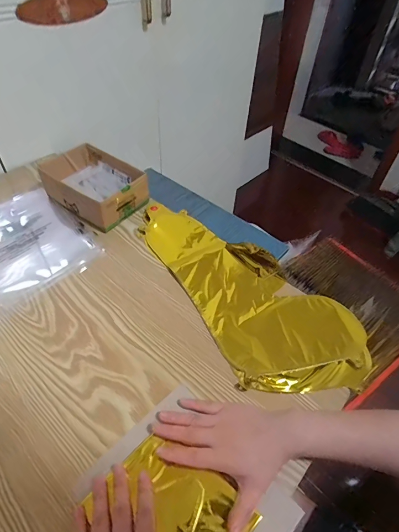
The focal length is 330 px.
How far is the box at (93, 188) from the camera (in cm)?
65.1
